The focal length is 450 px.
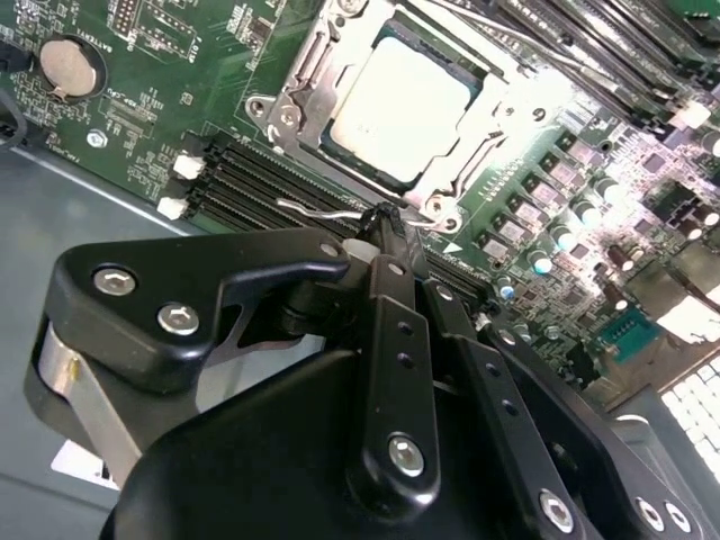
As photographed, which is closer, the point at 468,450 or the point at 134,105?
the point at 468,450

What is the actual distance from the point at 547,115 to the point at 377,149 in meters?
0.067

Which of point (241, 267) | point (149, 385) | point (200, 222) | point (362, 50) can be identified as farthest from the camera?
point (200, 222)

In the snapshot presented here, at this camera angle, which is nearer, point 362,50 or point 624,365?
point 362,50

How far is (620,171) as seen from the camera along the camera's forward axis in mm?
185

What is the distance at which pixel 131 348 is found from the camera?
0.068 metres

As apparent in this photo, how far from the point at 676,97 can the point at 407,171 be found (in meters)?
0.099

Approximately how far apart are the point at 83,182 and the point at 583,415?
0.665ft

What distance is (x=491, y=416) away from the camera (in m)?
0.081

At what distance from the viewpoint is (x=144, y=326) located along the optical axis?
0.069m

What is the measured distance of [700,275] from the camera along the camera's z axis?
18.9 cm

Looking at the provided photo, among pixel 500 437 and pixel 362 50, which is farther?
pixel 362 50

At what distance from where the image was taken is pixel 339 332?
4.54 inches

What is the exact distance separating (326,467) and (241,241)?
55mm

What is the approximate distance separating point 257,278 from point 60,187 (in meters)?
0.138

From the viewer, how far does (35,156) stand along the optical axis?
18.3 cm

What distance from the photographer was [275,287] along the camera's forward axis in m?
0.106

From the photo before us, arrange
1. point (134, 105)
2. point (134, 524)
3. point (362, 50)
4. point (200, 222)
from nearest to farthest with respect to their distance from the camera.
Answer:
point (134, 524) < point (362, 50) < point (134, 105) < point (200, 222)

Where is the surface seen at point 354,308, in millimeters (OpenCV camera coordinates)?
(-1, 11, 116)

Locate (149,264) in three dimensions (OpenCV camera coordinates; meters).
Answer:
(-0.038, 0.000, 0.081)

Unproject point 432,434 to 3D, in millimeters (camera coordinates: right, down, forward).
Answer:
(12, 27, 71)

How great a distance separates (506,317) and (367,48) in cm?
12.9

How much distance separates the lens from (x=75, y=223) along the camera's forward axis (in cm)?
17.6
